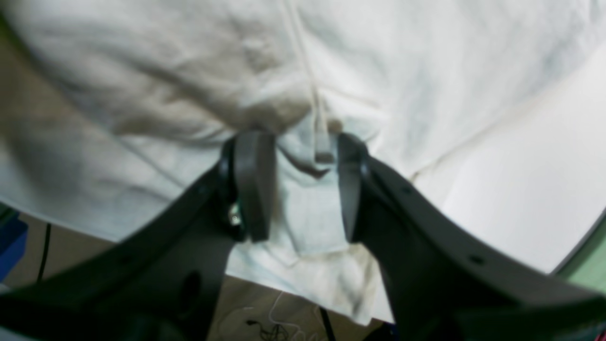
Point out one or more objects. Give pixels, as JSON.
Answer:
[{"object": "t-shirt", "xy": [165, 70]}]

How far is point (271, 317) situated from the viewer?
96.6 cm

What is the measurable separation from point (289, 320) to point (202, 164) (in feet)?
3.451

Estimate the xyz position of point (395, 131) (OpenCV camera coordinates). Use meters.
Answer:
(0.048, -0.020, 0.137)

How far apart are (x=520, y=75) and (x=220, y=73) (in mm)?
147

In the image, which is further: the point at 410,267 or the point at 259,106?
the point at 259,106

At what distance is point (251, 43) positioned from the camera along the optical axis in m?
0.115

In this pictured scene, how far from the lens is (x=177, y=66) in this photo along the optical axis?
114 millimetres

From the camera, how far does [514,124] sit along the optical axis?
142mm

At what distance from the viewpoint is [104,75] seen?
11.1 cm

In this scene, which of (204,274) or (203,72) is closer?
(204,274)

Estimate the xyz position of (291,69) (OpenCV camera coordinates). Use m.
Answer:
(-0.005, -0.046, 0.119)

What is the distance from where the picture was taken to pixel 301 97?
12.2 centimetres

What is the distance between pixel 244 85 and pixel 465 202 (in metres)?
0.145

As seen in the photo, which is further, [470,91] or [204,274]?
[470,91]

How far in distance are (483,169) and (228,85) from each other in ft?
0.488

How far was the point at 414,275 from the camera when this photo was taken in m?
0.070

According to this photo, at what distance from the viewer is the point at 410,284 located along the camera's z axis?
0.072 meters
